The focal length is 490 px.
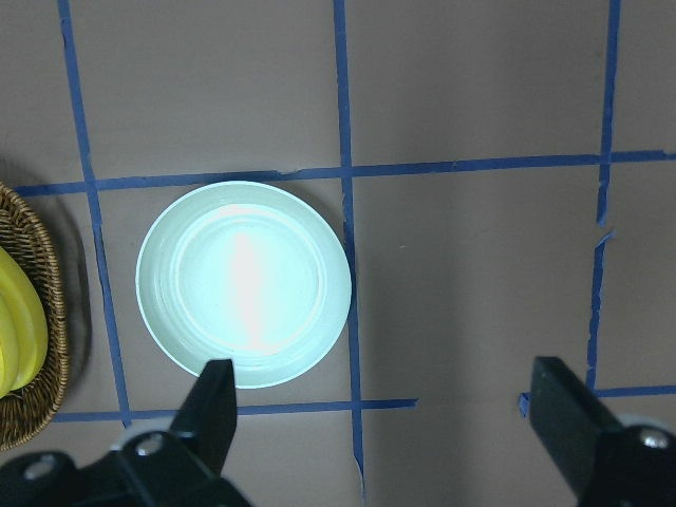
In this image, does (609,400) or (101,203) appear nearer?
(101,203)

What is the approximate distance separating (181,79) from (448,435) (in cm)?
43.5

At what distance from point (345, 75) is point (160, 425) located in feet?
1.290

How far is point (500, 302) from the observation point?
0.485m

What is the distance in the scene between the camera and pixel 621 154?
456 millimetres

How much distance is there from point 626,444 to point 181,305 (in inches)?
16.95

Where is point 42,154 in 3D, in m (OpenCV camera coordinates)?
(-0.280, -0.089, 0.454)

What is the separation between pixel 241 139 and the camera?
1.481 feet

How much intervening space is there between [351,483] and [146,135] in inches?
16.03

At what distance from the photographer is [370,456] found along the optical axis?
520 mm

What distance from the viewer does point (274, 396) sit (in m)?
0.505

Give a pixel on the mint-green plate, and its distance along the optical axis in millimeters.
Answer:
[243,284], 473 millimeters

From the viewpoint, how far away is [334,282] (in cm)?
46.5

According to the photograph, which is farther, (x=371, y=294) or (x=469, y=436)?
(x=469, y=436)

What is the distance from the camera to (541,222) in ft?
1.536

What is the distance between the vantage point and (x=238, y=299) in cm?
47.6

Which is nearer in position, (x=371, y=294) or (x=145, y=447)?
(x=145, y=447)

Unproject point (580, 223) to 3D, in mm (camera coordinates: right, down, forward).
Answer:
(222, -27, 469)
